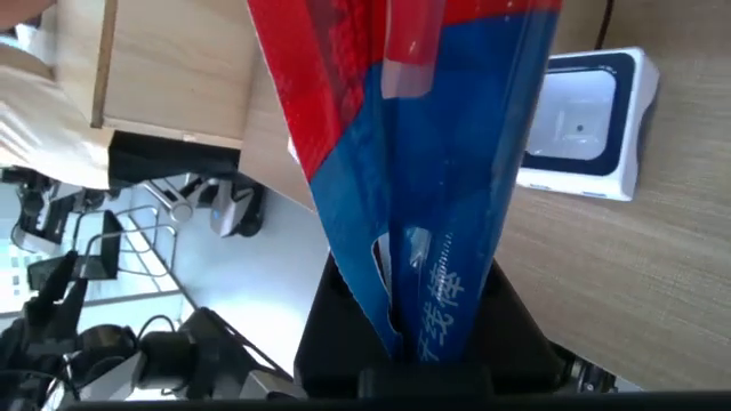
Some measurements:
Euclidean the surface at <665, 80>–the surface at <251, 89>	69.2 centimeters
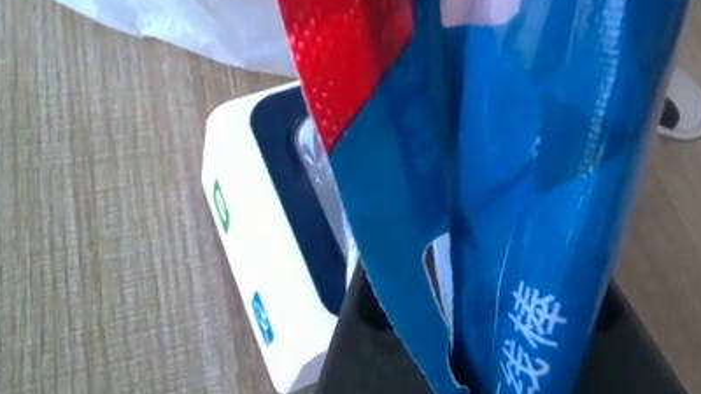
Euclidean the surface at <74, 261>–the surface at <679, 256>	27.0 centimeters
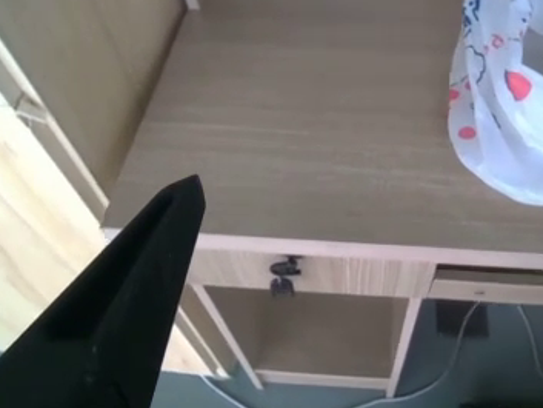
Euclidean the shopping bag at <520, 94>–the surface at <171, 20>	43.3 centimeters
